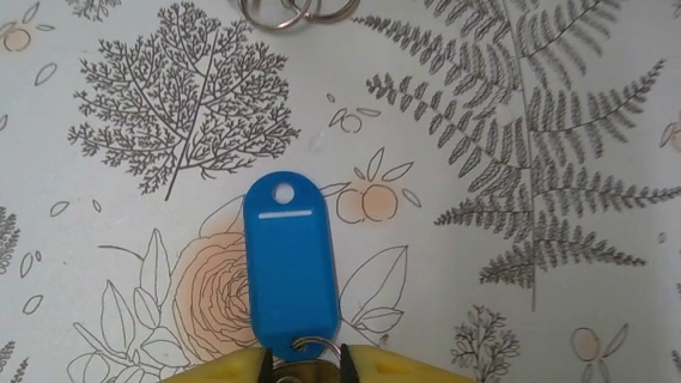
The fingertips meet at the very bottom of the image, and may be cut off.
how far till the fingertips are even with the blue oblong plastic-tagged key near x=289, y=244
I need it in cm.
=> 3.5 cm.
